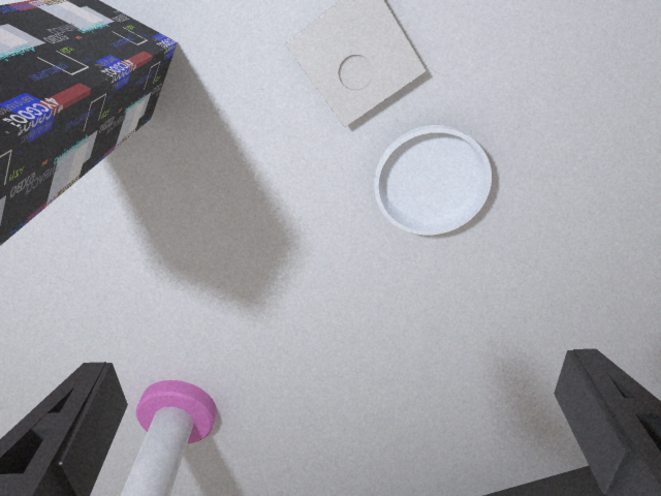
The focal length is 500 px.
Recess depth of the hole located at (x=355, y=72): 0.003 m
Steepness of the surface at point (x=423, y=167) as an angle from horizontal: 0 deg
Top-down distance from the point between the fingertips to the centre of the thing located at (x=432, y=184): 0.113 m
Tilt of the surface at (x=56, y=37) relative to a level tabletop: 90 deg
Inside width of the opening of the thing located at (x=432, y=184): 0.087 m
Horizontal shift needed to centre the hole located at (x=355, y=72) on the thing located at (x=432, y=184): 0.107 m
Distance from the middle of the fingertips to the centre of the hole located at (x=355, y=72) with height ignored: 0.006 m
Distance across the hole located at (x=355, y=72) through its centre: 0.026 m
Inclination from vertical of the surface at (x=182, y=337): 90 deg
